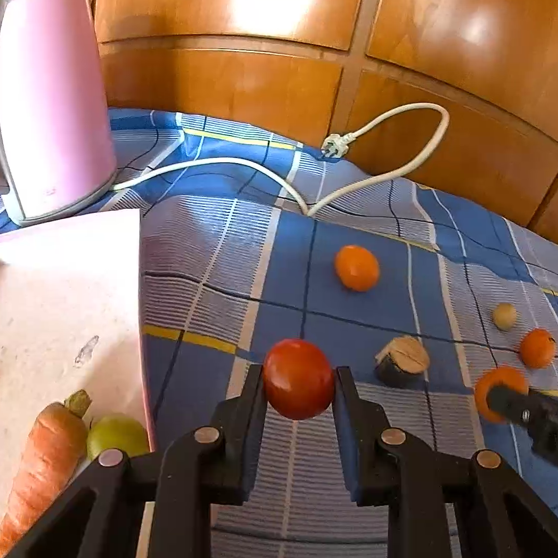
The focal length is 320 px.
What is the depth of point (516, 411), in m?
0.14
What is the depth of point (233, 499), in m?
0.07
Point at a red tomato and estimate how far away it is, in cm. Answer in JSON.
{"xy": [299, 380], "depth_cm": 10.6}
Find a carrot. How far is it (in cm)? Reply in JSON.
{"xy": [57, 438], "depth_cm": 10.7}
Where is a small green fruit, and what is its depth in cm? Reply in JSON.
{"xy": [114, 431], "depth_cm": 11.7}
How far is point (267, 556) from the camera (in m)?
0.12
